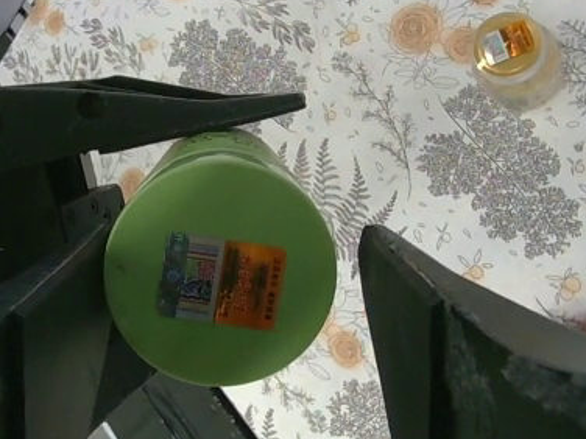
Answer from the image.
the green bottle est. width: 0.049 m.
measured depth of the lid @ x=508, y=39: 0.343 m.
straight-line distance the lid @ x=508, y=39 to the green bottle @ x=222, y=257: 0.280 m.
